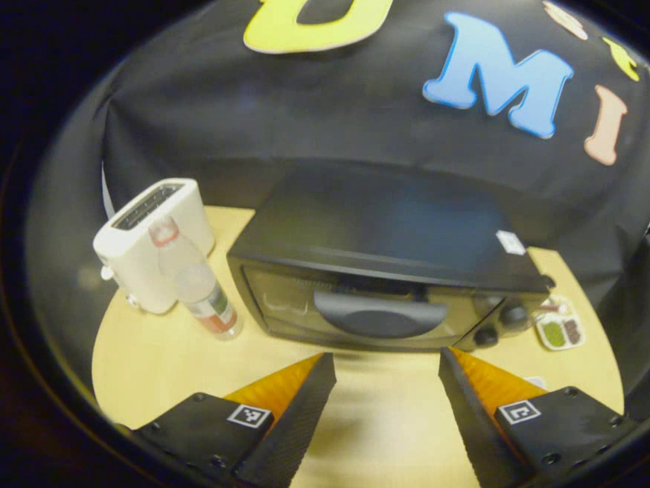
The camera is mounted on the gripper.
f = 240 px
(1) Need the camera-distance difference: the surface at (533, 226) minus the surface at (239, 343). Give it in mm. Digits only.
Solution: 206
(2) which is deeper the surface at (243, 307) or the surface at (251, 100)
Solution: surface at (251, 100)
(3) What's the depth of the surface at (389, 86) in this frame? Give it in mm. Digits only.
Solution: 382
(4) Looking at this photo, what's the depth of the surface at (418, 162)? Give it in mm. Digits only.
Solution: 490
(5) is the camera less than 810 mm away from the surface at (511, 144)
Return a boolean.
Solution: True
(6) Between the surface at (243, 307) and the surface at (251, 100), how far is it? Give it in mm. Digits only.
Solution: 485
